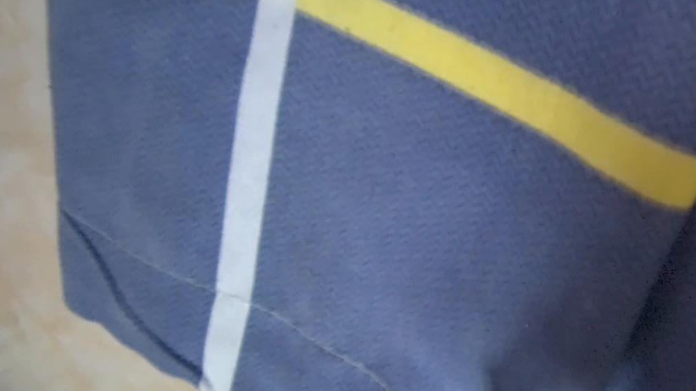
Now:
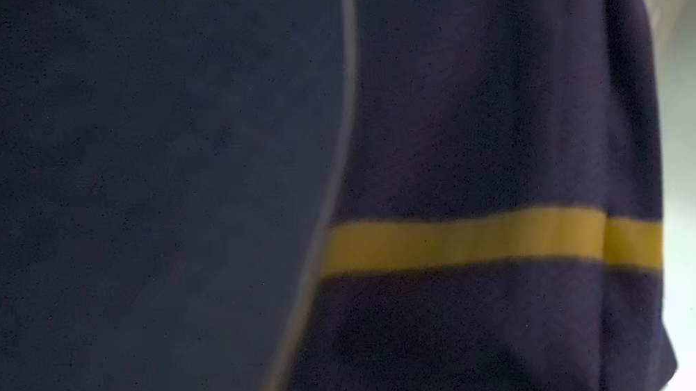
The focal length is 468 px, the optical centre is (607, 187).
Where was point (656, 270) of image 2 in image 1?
moved
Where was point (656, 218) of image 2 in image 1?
moved
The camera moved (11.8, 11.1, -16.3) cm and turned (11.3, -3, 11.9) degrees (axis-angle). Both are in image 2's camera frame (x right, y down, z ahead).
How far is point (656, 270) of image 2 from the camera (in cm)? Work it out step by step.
Match in image 1: it moved, so can't triangulate
Estimated depth ≈ 7.8 cm
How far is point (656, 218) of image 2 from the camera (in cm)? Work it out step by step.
Match in image 1: it moved, so can't triangulate
Estimated depth ≈ 8.0 cm
